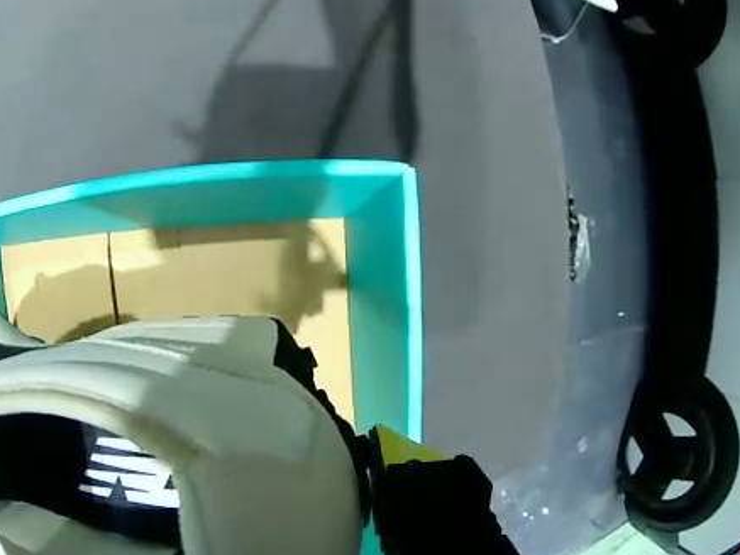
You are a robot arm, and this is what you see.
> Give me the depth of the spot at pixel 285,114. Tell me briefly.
Close to 0.29 meters.
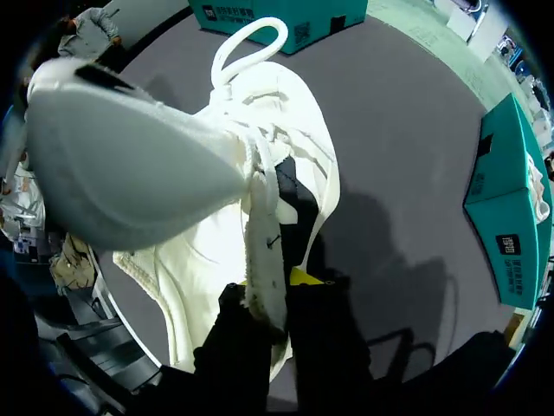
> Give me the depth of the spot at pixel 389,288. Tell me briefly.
Close to 0.19 meters.
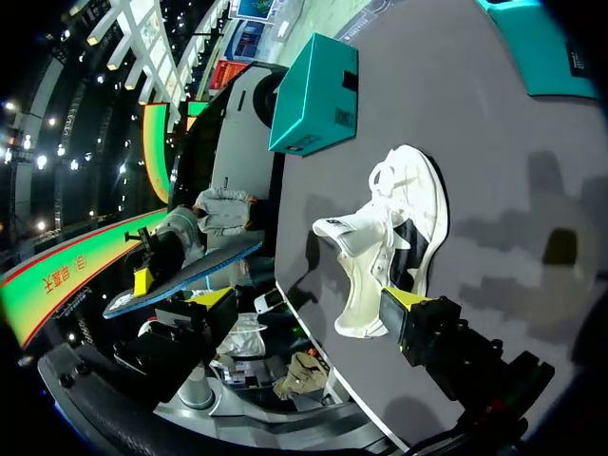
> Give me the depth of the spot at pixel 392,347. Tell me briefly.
Close to 0.29 meters.
